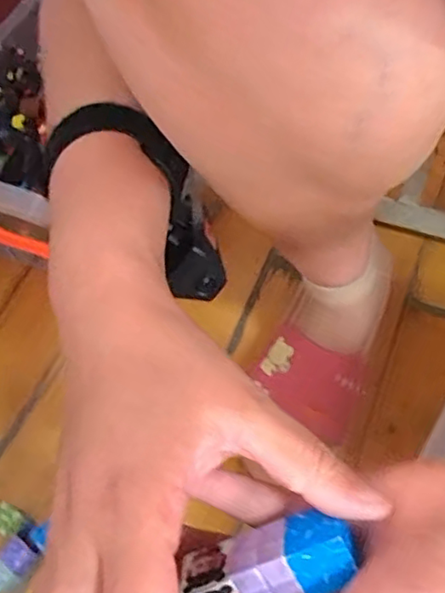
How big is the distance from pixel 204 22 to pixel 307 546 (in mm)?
160

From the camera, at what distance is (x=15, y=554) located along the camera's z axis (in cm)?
49.0

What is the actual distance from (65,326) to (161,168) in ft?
0.314

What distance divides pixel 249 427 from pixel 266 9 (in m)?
0.126

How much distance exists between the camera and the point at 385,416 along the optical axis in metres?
0.550

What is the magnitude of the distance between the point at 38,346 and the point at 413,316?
378 millimetres

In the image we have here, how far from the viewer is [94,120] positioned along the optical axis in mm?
307

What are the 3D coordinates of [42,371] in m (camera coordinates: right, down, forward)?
(-0.173, 0.074, 0.600)

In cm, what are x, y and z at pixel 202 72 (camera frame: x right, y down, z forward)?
(-0.5, -6.6, 18.5)

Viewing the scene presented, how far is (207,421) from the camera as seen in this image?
206mm

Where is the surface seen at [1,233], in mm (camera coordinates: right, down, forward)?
(-203, -57, 585)

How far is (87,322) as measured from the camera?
0.766 ft

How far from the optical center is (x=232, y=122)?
0.211 metres

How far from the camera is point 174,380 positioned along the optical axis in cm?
21.0

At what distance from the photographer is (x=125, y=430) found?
198 millimetres

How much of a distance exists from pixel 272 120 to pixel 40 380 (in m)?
0.459

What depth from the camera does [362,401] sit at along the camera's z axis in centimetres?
55.6
